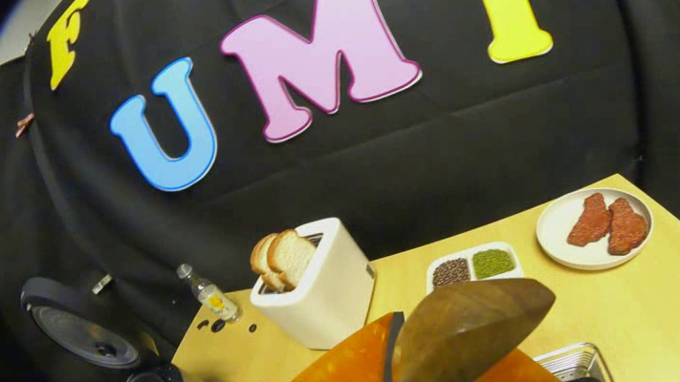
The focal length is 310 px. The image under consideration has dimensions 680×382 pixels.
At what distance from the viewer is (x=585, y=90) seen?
1.726 ft

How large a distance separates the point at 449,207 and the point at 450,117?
0.793 ft

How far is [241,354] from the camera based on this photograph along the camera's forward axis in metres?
0.55

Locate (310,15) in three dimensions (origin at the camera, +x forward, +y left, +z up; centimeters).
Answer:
(53.4, 8.6, 40.0)

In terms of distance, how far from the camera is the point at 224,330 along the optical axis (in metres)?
0.65

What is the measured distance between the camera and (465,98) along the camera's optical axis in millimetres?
580

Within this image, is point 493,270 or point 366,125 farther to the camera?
point 366,125

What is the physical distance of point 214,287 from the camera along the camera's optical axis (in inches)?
25.21

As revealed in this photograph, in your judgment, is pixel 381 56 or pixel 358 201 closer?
pixel 381 56

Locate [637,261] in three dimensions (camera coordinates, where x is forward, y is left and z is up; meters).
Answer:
(0.280, -0.426, -0.132)

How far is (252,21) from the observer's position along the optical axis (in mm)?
542

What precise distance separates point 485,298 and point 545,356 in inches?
10.00

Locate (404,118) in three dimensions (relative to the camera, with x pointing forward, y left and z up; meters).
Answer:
(0.612, -0.129, 0.171)

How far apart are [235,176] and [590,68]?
915mm

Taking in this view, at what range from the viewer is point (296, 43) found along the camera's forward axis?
55.9 cm

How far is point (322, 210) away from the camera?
2.363ft

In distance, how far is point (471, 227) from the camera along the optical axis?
70.5 centimetres

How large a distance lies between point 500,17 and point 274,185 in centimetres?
66.5

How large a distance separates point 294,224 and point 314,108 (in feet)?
1.04

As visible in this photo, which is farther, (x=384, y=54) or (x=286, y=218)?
(x=286, y=218)

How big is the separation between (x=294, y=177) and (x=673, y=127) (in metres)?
1.00
